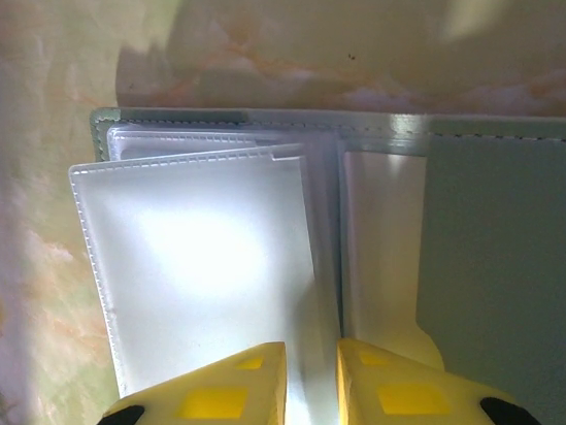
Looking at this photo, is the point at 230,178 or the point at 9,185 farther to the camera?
the point at 9,185

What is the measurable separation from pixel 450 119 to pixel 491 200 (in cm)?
1.6

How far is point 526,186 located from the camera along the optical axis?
0.210ft

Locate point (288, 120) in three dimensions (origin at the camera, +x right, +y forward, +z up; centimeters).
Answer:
(0.1, 9.1, 2.1)

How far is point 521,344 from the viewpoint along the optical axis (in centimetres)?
7.2

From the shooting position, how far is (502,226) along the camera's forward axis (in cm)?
6.7

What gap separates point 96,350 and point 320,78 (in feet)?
0.528

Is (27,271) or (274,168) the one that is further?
(27,271)

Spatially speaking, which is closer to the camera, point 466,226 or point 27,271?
point 466,226

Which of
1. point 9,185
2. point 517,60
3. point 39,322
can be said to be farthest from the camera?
point 39,322

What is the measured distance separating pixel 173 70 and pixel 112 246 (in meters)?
0.048

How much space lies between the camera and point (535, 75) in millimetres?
63

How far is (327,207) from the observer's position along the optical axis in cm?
8.4

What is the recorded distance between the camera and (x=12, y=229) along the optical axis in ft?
0.642

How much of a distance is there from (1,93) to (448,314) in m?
0.182

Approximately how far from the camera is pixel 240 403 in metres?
0.071

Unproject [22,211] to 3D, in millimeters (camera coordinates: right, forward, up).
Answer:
(-117, 185, 0)

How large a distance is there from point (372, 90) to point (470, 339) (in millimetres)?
53

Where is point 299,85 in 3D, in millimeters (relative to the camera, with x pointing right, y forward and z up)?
(4, 88, 28)

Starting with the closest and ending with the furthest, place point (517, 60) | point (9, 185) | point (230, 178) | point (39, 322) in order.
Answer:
point (517, 60) < point (230, 178) < point (9, 185) < point (39, 322)

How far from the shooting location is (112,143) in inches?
4.31

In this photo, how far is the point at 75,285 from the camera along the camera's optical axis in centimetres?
17.6

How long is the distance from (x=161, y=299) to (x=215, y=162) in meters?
0.039
